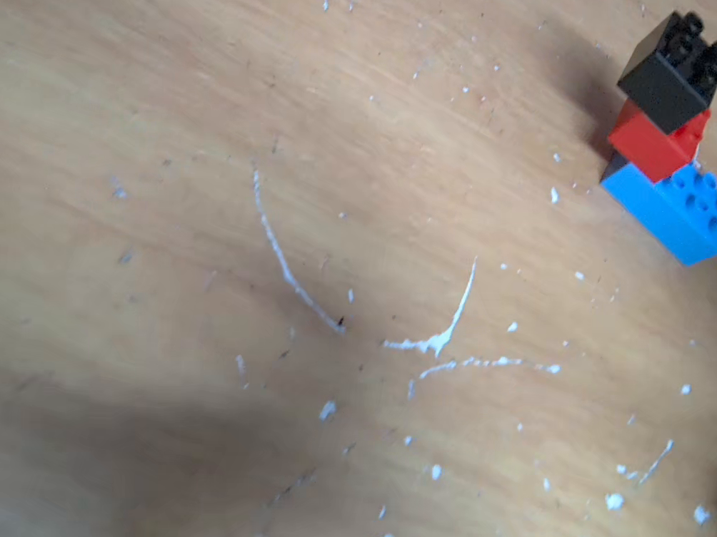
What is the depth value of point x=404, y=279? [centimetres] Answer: 19.3cm
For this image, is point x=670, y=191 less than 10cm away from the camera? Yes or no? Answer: no
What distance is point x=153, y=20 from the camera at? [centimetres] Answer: 19.1cm
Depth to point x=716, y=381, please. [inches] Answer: 9.4in
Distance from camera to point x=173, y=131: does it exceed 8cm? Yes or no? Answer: yes
